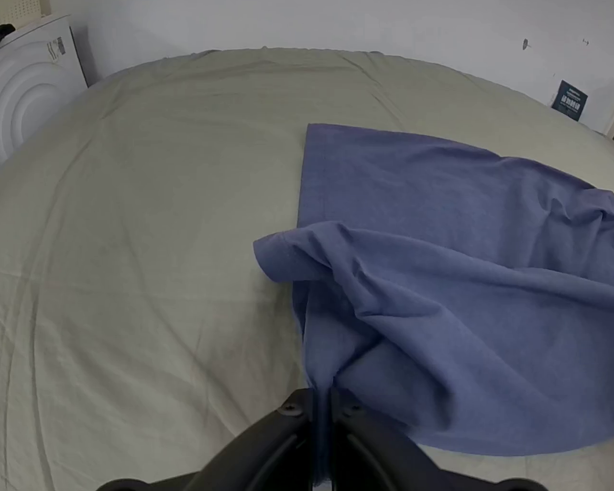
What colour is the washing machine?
White
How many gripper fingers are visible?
Two
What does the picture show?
A black two-fingered gripper is at a piece of blue-purple fabric lying on a pale greenish-beige cloth surface, with a white appliance and a wall behind.
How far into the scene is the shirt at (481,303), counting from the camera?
155 mm.
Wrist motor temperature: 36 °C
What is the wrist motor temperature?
The wrist motor temperature is 36 °C.
